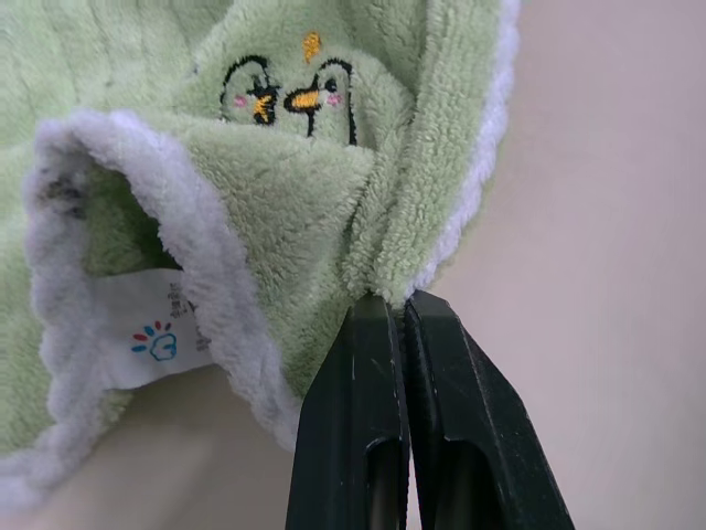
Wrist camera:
which one is more distant pixel (385, 430) or pixel (321, 129) -> pixel (321, 129)
From where this photo was taken, how far away is pixel (393, 213), in millimetres? Roughly is fine. Number only. -> 93
200 mm: is pixel (209, 216) farther than that from the camera? Answer yes or no. -> no
Give me the range from the camera to pixel (507, 256). (in millimetres) Roughly is fine. Number only. -> 96
